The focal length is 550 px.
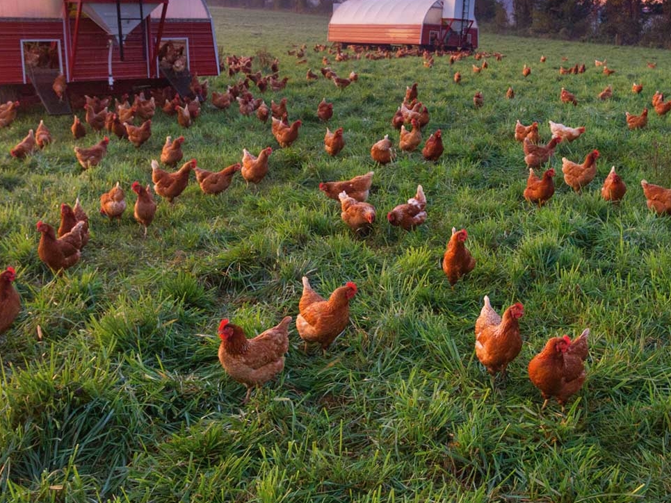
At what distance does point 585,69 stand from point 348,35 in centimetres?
1684

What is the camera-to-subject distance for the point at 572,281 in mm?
4215

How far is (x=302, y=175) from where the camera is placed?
284 inches

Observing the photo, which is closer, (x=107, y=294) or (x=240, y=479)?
(x=240, y=479)

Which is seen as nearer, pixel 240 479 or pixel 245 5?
pixel 240 479

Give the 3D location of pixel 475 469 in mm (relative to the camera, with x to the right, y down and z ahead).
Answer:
(729, 1106, 2889)

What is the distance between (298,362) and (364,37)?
28.4 metres

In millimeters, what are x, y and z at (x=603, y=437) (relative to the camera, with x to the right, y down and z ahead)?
(1463, 1004, 2953)

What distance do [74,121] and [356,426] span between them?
329 inches

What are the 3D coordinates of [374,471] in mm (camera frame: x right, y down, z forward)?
(213, 1087, 2891)

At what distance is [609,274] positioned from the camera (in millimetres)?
4413

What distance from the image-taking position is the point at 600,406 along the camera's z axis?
3143 millimetres

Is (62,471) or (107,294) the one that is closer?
(62,471)

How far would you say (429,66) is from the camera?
18.3 m

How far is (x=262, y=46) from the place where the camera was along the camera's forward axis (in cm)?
2756

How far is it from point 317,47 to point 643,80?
52.7 ft

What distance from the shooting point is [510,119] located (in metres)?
9.68

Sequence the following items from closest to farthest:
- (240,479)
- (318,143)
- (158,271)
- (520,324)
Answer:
(240,479)
(520,324)
(158,271)
(318,143)

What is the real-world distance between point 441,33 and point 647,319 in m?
25.5

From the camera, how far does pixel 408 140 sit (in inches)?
308

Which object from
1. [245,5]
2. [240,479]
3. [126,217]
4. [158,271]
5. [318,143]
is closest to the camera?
[240,479]

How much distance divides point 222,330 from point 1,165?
6.30m

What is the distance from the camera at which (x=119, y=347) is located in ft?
12.8
